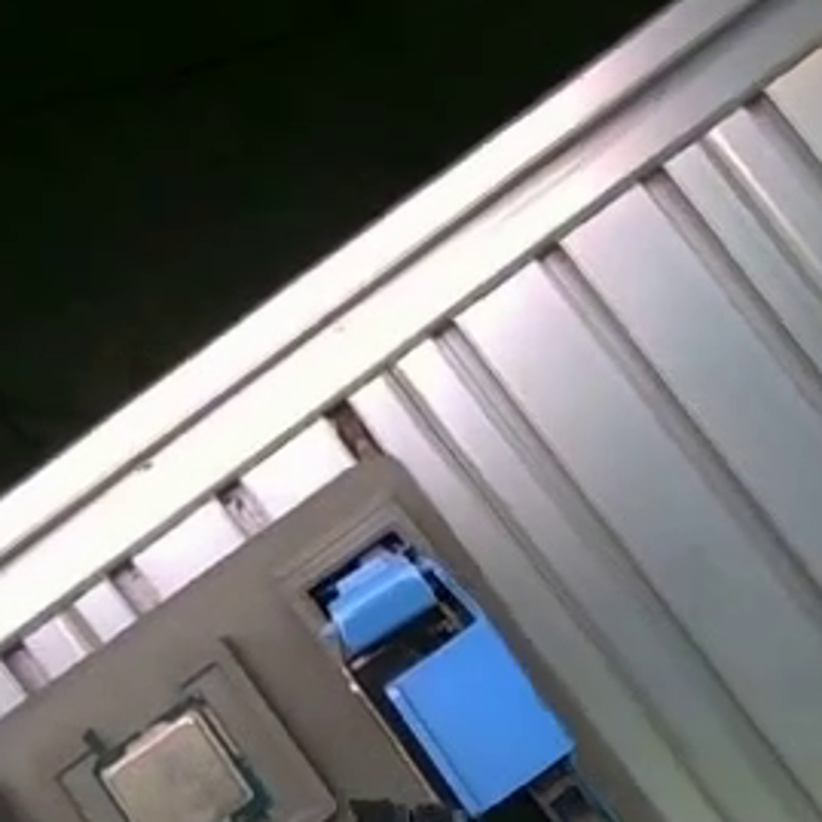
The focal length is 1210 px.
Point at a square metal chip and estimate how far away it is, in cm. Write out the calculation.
Location: (175, 780)
Endpoints: (129, 819), (228, 753)
Apparent span = sqrt((228 - 129)^2 + (819 - 753)^2) = 119 px
Physical span ≈ 3.3 cm
Depth = focal length * physical span / apparent span = 1210 * 3.3 / 119 = 33.6 cm
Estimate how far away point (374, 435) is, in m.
0.364
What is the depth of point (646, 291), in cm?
36.7
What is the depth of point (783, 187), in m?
0.369
